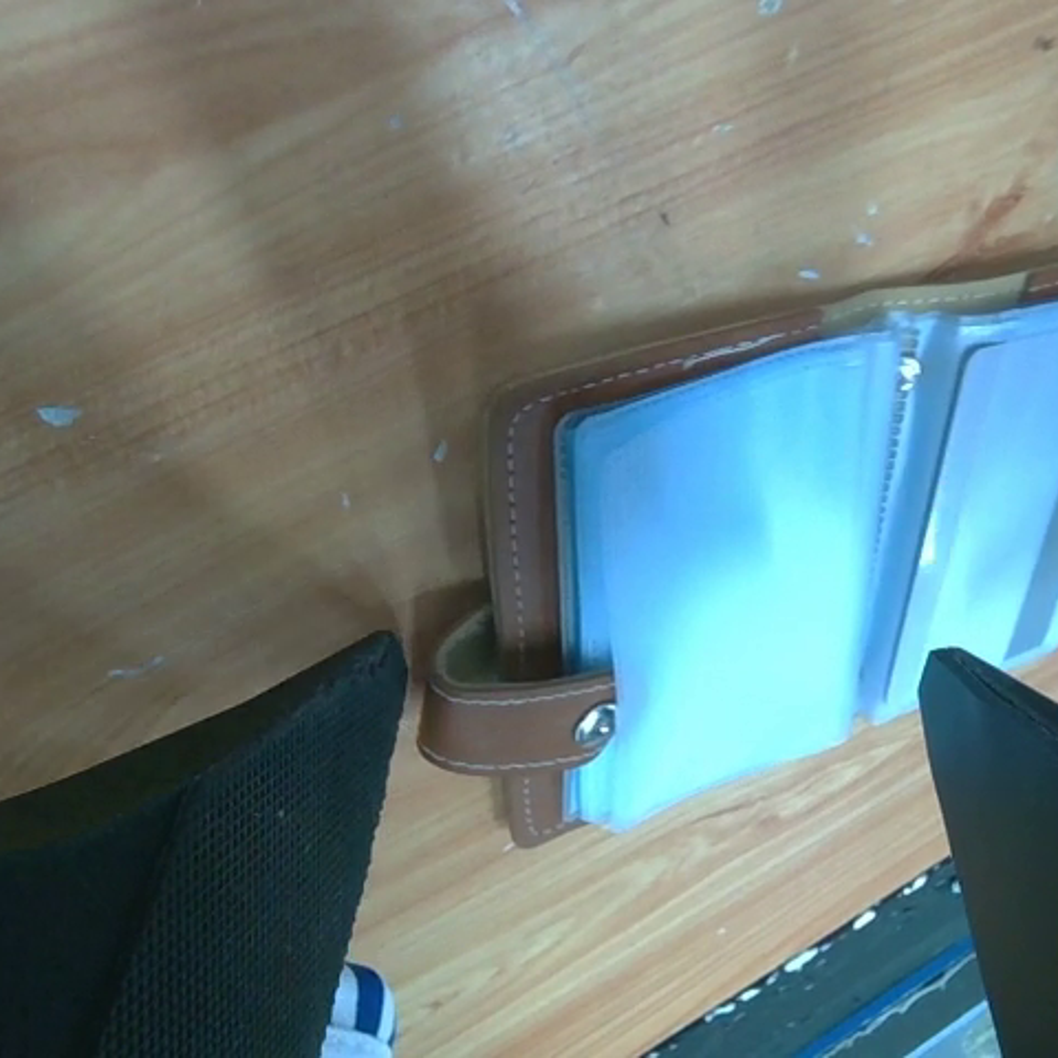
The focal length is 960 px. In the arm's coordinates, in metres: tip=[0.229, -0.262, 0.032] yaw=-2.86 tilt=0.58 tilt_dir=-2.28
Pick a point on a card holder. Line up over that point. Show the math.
Card holder: at (653, 585)
Spot straight below the gripper: (633, 621)
Error right in the picture: about 0.004 m
Error up in the picture: about 0.006 m
Picture right, in the arm's axes = (cos(yaw), sin(yaw)) = (cos(-2.86), sin(-2.86)) = (-0.961, -0.278)
Picture up, in the arm's axes = (-sin(yaw), cos(yaw)) = (0.278, -0.961)
Move = error right * picture right + error up * picture up = 0.004 * (-0.961, -0.278) + 0.006 * (0.278, -0.961) = (-0.002, -0.007) m
New position = tip + move = (0.229, -0.262) + (-0.002, -0.007) = (0.227, -0.269) m
Length of the move = sqrt((-0.002)^2 + (-0.007)^2) = 0.007 m
Already lined up (within 0.02 m)? 0.007 < 0.02, so yes
